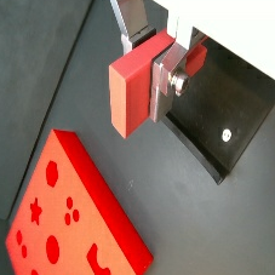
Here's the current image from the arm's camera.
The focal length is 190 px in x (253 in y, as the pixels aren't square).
Q1. Need depth of the board near [72, 230] from the camera. No need to be exact.
A1. The estimated depth of the board near [72, 230] from the camera is 30 cm.

Q2. what depth is the spot at pixel [228, 81] at
No need to be exact.
A2. Relative to the camera, the spot at pixel [228, 81] sits at a depth of 23 cm.

Q3. i need the depth for the spot at pixel [252, 241]
No need to be exact.
A3. The spot at pixel [252, 241] is at a depth of 22 cm.

Q4. Along the viewing direction, how far away is the spot at pixel [121, 255]? No need to be exact.
A4. Relative to the camera, the spot at pixel [121, 255] sits at a depth of 25 cm.

Q5. Can you estimate how far the board near [72, 230] is from the spot at pixel [252, 241]? No need to be exact.
A5. The direct distance between the spot at pixel [252, 241] and the board near [72, 230] works out to 25 cm.

Q6. Depth of the spot at pixel [122, 258] from the viewer? No need to be exact.
A6. In camera coordinates, the spot at pixel [122, 258] has a depth of 25 cm.

Q7. Please report the distance between the lens and the spot at pixel [228, 163]. No need to be exact.
A7. The distance between the lens and the spot at pixel [228, 163] is 23 cm.

Q8. Compute the depth of the spot at pixel [146, 85] in camera coordinates. No need to be exact.
A8. From where the picture was taken, the spot at pixel [146, 85] is about 12 cm away.

